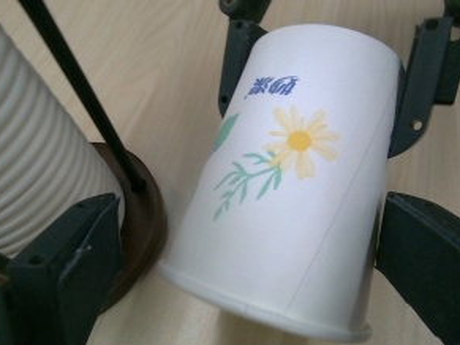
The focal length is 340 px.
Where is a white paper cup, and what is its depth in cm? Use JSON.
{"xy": [269, 257], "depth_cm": 8.0}
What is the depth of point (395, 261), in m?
0.08
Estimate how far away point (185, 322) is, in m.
0.15
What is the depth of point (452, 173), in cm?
17.4
